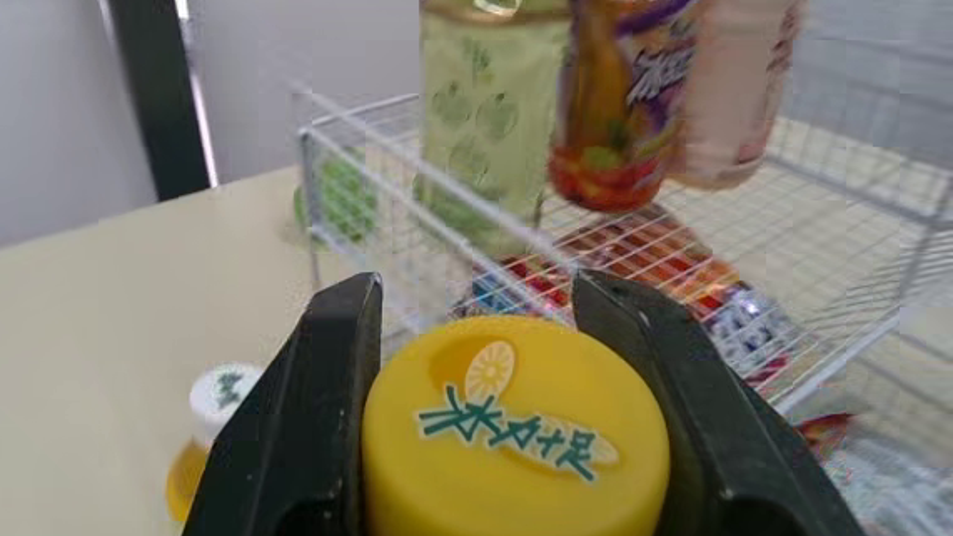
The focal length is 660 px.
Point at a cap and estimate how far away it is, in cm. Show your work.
Location: (516, 453)
Opposite edges: (364, 471), (668, 471)
Apparent size = 668 − 364 = 304 px
True size ≈ 2.9 cm
Distance = focal length × true size ÷ apparent size = 660 × 2.9 ÷ 304 = 6.3 cm
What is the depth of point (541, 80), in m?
0.255
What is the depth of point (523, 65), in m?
0.248
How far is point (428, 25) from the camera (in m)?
0.257
